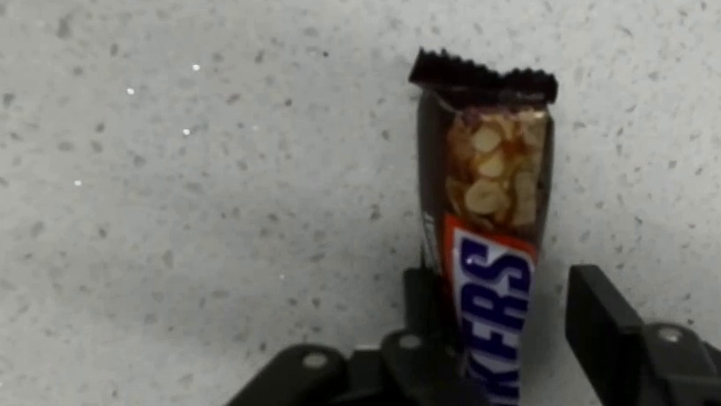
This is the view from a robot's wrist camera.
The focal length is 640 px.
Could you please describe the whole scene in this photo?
A Snickers bar in a dark brown wrapper lies on a pale, speckled surface. The black jaws of a gripper reach in from the bottom edge, one on each side of the bar. The rest of the surface in view looks clear.
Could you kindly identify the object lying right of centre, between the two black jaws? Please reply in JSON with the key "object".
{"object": "Snickers chocolate bar"}
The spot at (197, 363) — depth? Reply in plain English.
Roughly 16.8 centimetres.
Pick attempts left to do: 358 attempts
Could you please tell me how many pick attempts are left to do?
358 attempts
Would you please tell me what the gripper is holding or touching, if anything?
The gripper's jaws are open around a Snickers bar and don't seem to be gripping it, though the left jaw looks very close to it or may be touching it.
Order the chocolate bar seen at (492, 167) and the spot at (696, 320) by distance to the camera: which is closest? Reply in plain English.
That would be the chocolate bar seen at (492, 167).
